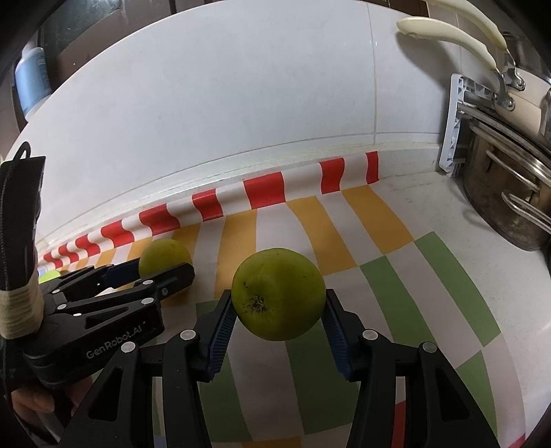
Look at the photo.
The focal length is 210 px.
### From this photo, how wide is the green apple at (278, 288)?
2 inches.

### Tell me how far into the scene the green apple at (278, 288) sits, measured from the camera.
4 inches.

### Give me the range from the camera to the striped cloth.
6 inches.

